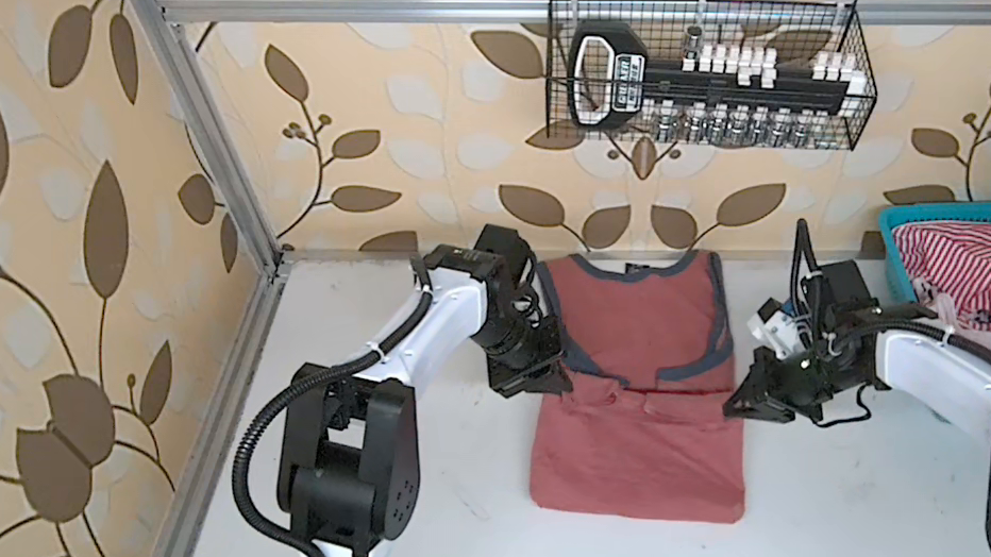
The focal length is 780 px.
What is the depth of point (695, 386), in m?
1.058
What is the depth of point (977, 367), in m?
0.624
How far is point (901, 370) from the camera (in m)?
0.691
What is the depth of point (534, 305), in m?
0.896
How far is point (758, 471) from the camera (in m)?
0.995
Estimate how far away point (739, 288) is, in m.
1.198
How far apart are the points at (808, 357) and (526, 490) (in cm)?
37.4
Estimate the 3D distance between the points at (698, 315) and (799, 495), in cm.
30.5
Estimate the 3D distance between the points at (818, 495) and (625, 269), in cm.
44.8
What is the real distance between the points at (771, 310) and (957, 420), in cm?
32.6
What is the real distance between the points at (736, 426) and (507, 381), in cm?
28.3
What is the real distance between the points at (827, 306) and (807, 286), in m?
0.043
